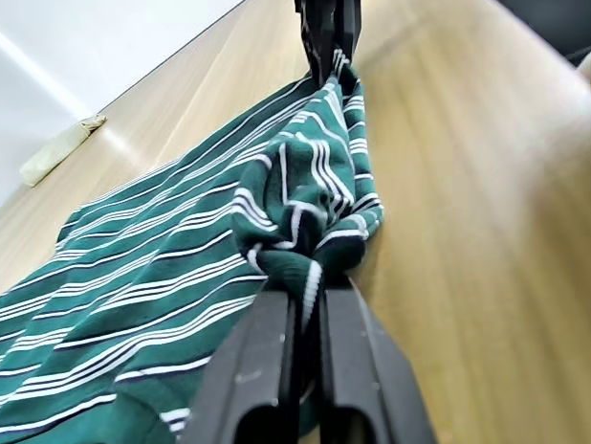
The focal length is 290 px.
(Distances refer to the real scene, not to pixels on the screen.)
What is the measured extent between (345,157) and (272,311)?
0.238 ft

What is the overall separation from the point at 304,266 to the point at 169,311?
0.09 metres

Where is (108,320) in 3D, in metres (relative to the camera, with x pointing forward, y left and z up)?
(0.141, 0.091, -0.048)

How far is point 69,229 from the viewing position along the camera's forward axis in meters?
0.31

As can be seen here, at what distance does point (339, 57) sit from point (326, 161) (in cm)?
13.3

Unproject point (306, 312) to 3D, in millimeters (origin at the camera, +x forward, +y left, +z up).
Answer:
(74, -3, -24)

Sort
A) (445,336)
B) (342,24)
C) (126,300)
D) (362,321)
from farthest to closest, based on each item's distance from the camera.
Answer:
(342,24)
(126,300)
(445,336)
(362,321)

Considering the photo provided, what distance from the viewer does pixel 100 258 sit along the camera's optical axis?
0.711ft

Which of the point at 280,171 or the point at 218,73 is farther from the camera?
the point at 218,73

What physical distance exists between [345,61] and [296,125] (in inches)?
4.33

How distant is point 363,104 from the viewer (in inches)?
7.24

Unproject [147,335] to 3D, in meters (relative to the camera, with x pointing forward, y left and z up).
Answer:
(0.123, 0.063, -0.049)

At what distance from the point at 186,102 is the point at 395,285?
425 millimetres

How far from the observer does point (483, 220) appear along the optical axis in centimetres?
10.8

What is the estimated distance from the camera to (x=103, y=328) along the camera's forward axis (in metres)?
0.14

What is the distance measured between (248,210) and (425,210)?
78 millimetres

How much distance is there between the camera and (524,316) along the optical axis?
0.274ft

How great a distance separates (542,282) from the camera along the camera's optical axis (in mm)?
87

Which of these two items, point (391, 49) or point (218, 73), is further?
point (218, 73)

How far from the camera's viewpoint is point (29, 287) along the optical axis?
23.7 cm

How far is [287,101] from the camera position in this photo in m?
0.23

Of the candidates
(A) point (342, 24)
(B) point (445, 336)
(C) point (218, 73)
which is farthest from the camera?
(C) point (218, 73)
